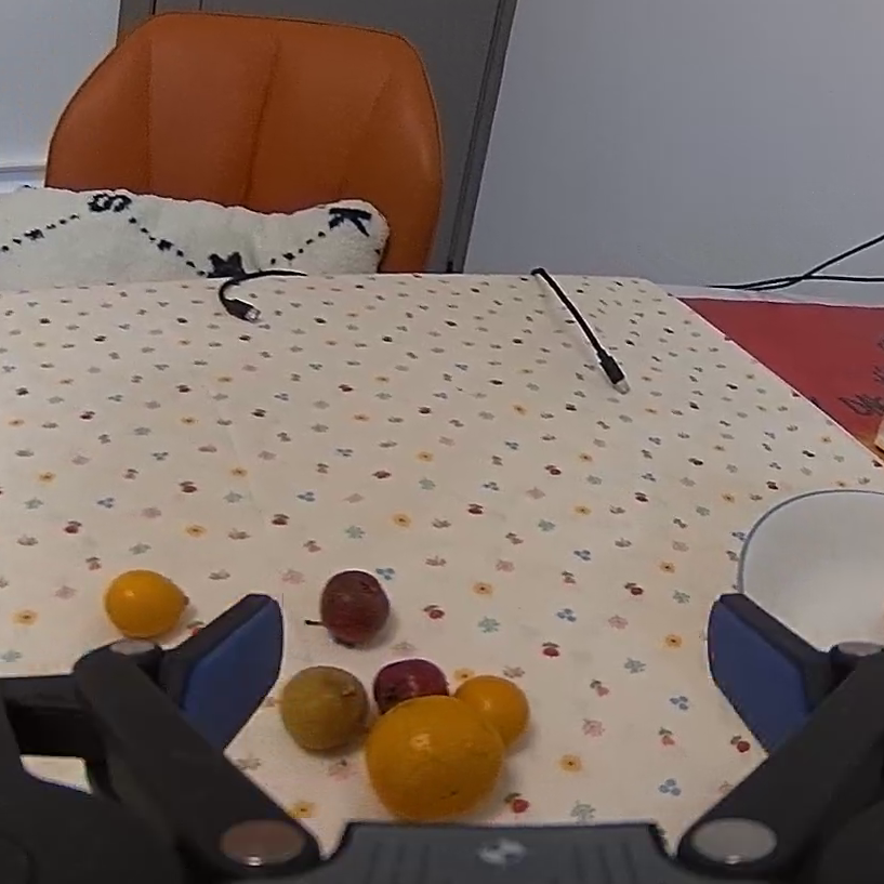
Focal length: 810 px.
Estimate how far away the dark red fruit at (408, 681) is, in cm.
25.5
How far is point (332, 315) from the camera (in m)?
0.510
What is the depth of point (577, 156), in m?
1.558
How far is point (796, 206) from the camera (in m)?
1.103
